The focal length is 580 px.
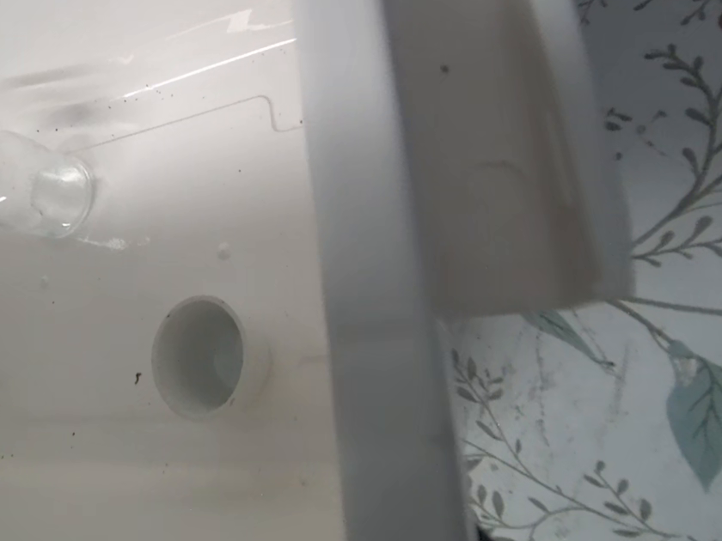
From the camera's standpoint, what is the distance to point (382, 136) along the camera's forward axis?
3.12 inches

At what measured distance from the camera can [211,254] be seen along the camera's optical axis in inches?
10.45

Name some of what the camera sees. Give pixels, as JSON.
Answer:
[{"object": "small clear glass vessel", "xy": [11, 183]}]

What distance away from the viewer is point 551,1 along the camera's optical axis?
0.10 metres

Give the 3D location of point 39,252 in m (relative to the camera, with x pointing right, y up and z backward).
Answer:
(-0.179, 0.008, -0.293)

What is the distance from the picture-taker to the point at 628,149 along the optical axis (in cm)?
23.7

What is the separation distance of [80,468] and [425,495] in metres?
0.25

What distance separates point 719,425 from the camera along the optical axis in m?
0.22

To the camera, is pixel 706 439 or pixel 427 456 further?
pixel 706 439

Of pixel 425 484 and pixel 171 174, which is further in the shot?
pixel 171 174

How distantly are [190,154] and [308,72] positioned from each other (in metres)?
0.21

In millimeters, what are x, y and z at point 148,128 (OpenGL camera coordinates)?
(-110, 69, -280)

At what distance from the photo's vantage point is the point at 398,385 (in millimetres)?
76

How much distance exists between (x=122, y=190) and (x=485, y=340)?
0.595 ft

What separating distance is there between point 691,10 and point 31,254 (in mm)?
313

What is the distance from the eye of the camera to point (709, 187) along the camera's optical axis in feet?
0.76

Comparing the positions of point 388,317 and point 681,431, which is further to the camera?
point 681,431

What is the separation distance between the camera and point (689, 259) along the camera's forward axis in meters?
0.23
